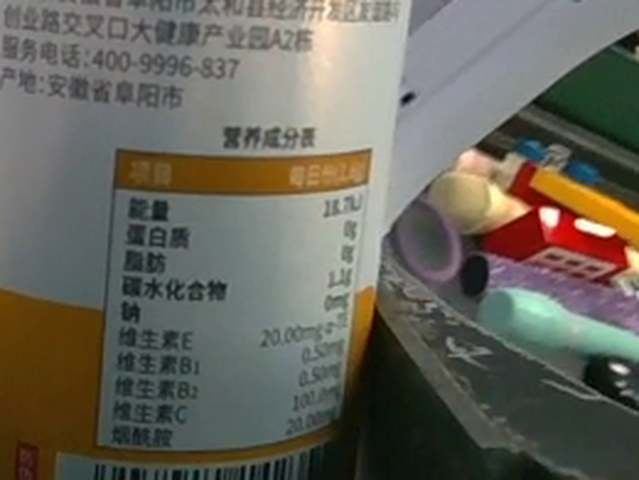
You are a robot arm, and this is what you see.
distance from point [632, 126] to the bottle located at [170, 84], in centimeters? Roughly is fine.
about 104 centimeters
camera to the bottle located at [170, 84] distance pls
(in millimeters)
about 88 millimeters
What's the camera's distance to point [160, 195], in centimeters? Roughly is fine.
about 9 centimeters
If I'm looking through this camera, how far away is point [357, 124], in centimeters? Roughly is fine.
about 10 centimeters
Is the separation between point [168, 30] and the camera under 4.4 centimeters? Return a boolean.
false
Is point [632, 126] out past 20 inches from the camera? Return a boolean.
true
